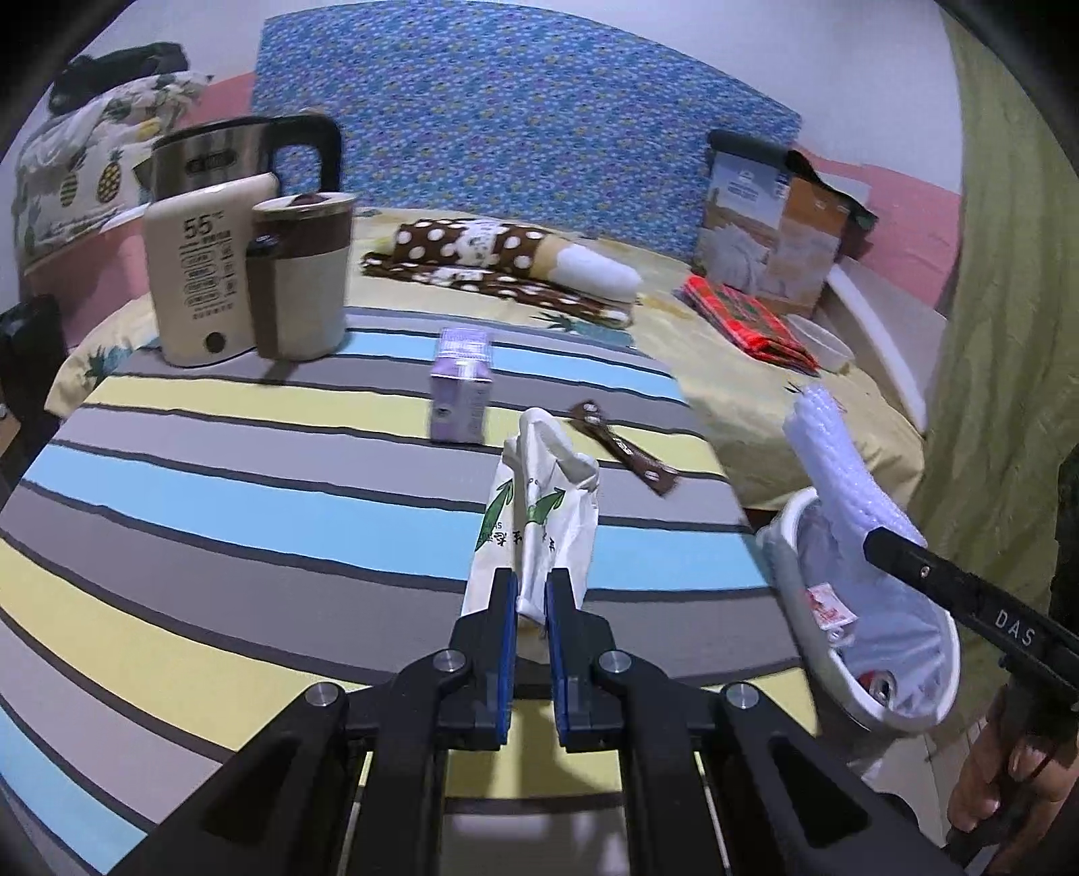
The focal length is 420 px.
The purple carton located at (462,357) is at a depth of 24.6cm.
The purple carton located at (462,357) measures 3.5cm across.
